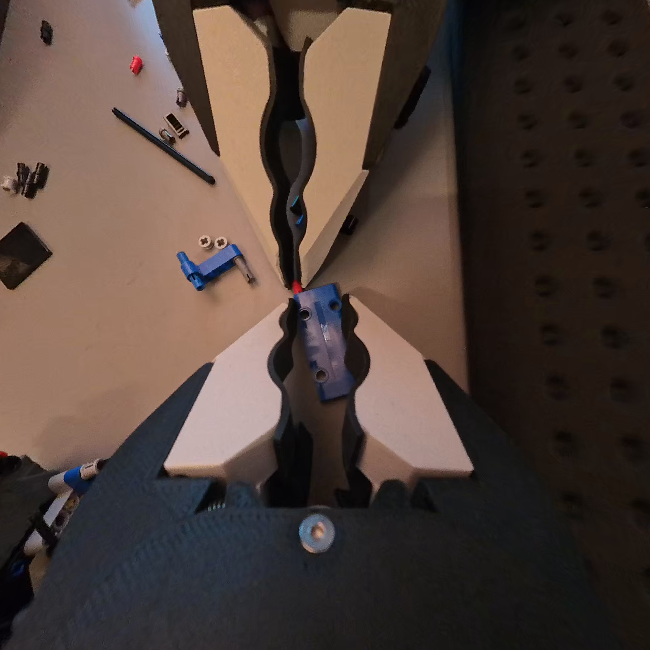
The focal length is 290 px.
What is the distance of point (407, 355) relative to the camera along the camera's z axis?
96 mm

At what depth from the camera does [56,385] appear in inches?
6.11

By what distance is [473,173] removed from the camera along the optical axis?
153 millimetres

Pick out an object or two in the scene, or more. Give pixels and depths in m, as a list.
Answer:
- blue plate [323,345]: 0.142 m
- black tile [17,254]: 0.174 m
- worktop [87,342]: 0.160 m
- blue crank [214,267]: 0.156 m

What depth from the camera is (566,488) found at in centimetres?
10.9

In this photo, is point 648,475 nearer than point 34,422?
Yes

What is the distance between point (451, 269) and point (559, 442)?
8.8 cm

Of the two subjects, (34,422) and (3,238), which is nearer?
(34,422)

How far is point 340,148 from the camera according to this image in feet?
0.345

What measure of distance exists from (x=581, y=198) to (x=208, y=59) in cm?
16.3

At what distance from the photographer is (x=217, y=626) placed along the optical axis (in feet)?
0.126

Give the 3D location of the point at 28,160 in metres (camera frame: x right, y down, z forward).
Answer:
(-0.200, -0.111, 0.193)

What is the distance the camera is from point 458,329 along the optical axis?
5.73 inches

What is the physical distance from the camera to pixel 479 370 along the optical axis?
13.3 centimetres

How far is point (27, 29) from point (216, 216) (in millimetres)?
236

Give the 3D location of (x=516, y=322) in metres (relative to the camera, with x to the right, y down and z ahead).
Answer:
(0.083, -0.001, 0.127)

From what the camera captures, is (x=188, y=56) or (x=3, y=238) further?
(x=3, y=238)

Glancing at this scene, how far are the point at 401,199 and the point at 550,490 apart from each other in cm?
15.0
